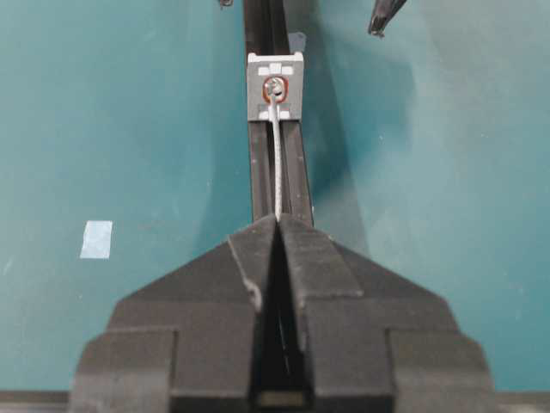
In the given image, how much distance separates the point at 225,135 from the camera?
9.95 inches

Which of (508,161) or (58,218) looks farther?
(508,161)

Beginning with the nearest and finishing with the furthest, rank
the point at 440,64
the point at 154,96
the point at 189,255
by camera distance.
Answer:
the point at 189,255, the point at 154,96, the point at 440,64

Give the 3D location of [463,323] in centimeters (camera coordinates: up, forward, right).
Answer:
(-4.0, 20.3, 7.0)

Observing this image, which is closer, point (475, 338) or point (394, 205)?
point (475, 338)

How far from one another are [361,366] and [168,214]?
164mm

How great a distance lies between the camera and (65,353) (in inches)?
7.41

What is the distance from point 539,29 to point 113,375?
33.0 centimetres

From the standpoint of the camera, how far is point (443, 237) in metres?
0.227

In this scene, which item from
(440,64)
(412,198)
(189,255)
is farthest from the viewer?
(440,64)

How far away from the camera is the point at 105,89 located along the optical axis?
0.267 meters

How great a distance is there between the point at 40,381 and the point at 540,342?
17.3 cm

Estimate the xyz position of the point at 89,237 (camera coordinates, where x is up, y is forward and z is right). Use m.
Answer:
(-0.009, 0.216, -0.070)

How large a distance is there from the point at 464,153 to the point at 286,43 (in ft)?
0.313

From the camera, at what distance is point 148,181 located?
9.22 inches

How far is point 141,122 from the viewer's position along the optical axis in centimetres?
25.5

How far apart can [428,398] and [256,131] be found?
149mm

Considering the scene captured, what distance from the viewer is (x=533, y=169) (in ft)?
0.828

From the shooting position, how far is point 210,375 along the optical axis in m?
0.068

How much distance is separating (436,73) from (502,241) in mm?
106

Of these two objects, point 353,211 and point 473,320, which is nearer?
point 473,320

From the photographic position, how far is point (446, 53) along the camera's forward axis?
0.988 ft

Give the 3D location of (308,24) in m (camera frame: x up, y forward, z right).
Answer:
(0.105, 0.310, 0.021)
